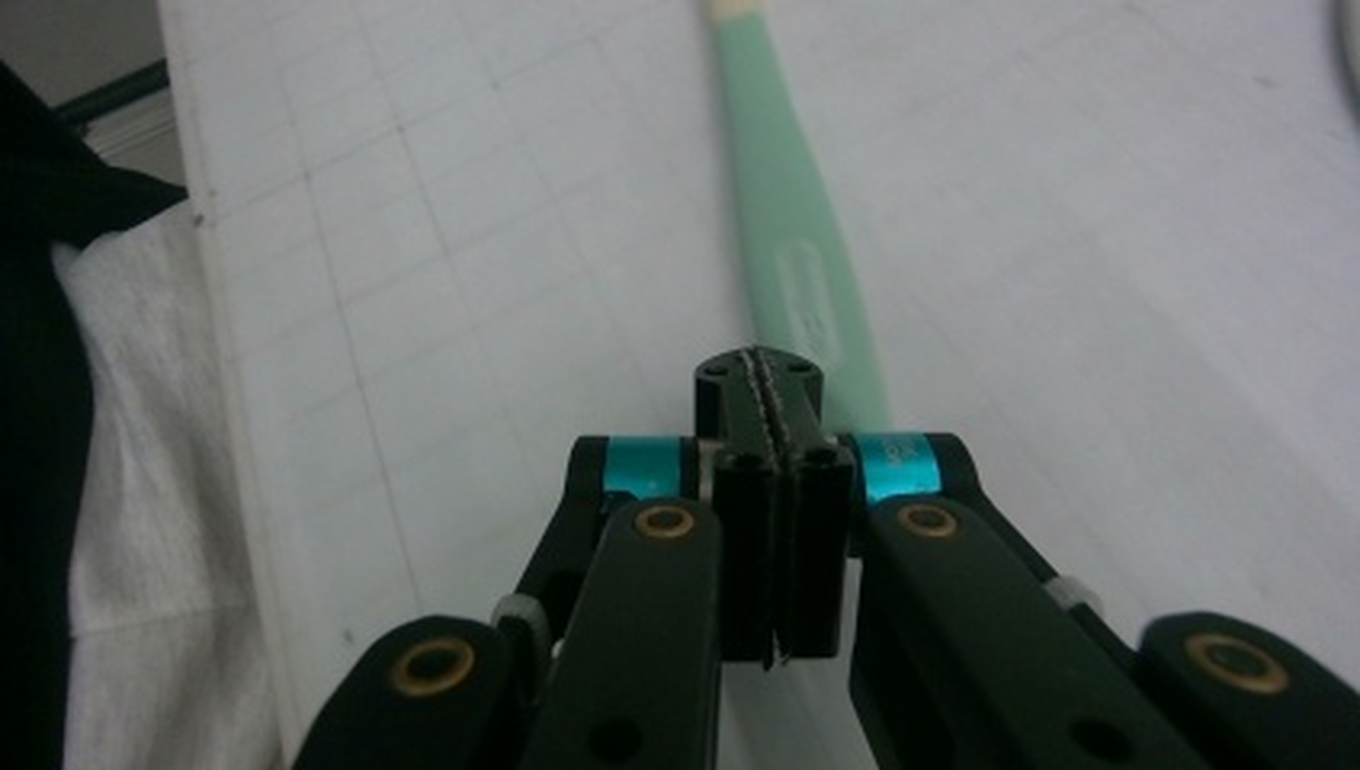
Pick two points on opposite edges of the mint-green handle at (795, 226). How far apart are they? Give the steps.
Physical size ≈ 1.7 cm
Edges: (743, 242), (832, 216)
Apparent size = √((832 − 743)² + (242 − 216)²) = 93 px
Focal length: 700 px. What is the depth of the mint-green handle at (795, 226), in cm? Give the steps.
Distance = focal length × physical size ÷ apparent size = 700 × 1.7 ÷ 93 = 12.8 cm
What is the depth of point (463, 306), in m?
0.134
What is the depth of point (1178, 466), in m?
0.099
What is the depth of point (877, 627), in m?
0.066
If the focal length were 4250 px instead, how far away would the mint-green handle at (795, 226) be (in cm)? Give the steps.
Distance = focal length × physical size ÷ apparent size = 4250 × 1.7 ÷ 93 = 77.7 cm
